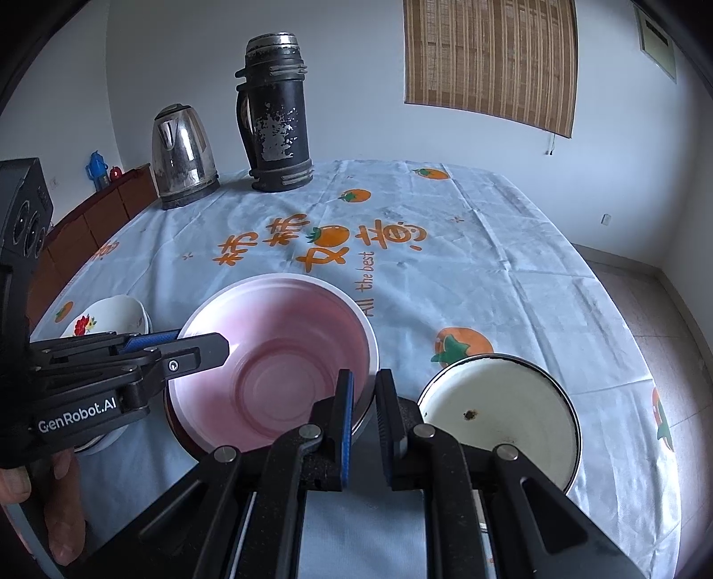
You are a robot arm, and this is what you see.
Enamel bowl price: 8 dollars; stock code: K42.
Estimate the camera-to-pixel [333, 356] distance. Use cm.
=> Around 16.7 cm
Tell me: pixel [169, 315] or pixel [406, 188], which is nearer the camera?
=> Pixel [169, 315]
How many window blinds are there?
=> There is one window blind.
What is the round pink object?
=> It is a plastic basin.
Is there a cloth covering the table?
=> Yes, a pale cloth with orange fruit designs covers the table.
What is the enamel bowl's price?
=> 8 dollars
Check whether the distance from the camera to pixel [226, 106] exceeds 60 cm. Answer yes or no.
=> Yes
